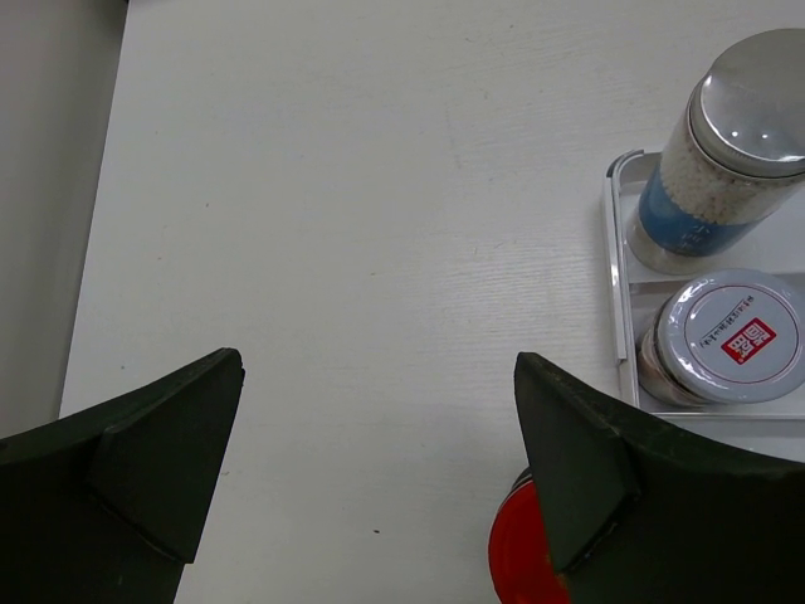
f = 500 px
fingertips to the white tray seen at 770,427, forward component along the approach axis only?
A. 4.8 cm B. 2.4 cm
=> A. 4.8 cm
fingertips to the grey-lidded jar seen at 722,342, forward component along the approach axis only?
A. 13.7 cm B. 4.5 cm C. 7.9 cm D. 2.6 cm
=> B. 4.5 cm
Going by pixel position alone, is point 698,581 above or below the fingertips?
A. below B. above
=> A. below
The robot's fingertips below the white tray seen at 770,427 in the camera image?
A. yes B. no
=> B. no
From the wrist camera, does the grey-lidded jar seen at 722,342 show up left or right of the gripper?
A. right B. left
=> A. right
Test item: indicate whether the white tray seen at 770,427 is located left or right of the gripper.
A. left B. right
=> B. right
